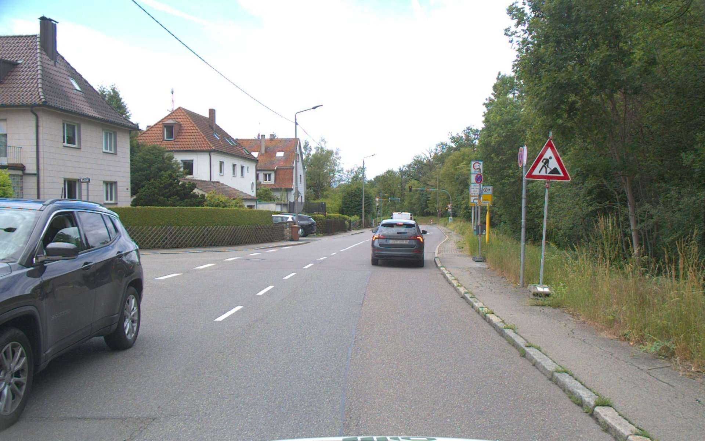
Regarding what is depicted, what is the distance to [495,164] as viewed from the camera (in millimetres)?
45499

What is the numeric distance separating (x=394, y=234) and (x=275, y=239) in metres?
16.3

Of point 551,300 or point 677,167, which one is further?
point 677,167

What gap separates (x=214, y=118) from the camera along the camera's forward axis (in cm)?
5831

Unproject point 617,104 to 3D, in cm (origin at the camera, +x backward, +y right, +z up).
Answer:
(-1978, 863, 358)

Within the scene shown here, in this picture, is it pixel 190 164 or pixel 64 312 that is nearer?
pixel 64 312

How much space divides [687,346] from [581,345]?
111 centimetres

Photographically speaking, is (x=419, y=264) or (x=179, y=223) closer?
(x=419, y=264)

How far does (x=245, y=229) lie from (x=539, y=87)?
17.9 meters

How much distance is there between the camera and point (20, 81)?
3025 cm

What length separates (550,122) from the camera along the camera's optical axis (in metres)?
17.4

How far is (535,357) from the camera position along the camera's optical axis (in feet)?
21.6

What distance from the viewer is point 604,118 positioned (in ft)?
56.3

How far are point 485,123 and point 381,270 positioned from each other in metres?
31.3

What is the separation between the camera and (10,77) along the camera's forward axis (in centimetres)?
3055

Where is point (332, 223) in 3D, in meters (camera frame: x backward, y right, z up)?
(-53.29, -2.31, -0.61)

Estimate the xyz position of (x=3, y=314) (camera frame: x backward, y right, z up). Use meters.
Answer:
(-4.06, -2.43, -0.64)

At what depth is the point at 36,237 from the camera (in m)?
5.55

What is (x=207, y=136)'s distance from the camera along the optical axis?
53.6 meters

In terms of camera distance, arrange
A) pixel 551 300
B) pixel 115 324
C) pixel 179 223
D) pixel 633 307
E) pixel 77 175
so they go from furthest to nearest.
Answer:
pixel 77 175 → pixel 179 223 → pixel 551 300 → pixel 633 307 → pixel 115 324

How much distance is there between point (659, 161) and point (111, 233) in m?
17.6

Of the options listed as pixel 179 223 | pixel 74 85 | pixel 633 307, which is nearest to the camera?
pixel 633 307

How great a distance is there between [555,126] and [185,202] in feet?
74.5
